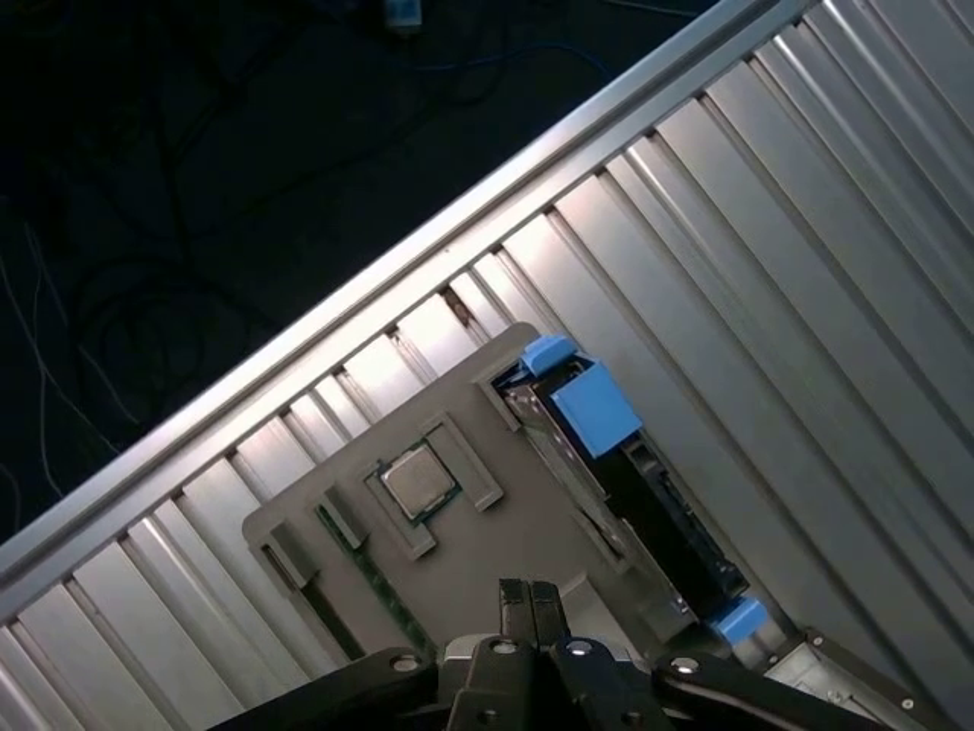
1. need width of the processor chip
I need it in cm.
3.2
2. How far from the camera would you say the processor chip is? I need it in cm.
34.1
